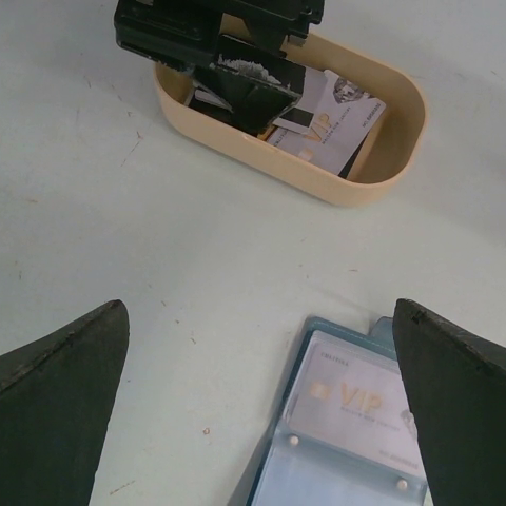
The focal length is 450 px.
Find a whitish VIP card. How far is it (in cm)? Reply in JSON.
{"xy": [347, 411], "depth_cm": 27.7}
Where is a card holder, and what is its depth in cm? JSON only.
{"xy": [342, 459], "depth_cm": 27.2}
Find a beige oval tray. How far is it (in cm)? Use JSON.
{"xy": [391, 142], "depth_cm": 32.8}
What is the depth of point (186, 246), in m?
0.313
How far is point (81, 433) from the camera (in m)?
0.109
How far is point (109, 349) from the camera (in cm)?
12.9
